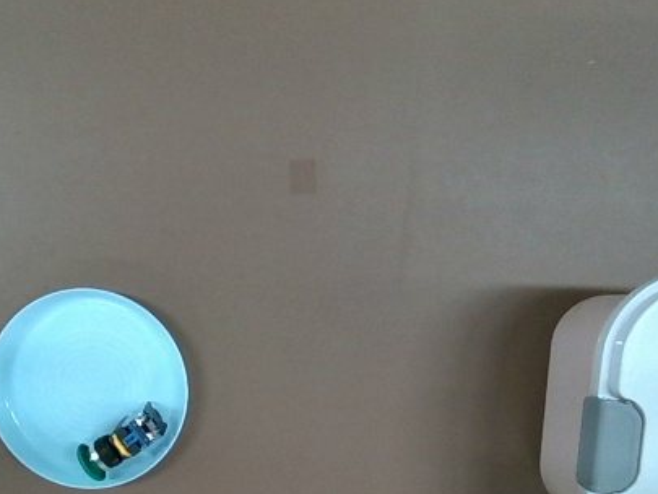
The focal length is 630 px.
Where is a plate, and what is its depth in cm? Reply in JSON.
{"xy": [77, 363], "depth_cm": 57.9}
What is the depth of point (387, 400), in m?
0.574
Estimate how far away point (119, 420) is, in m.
0.584
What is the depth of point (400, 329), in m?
0.566
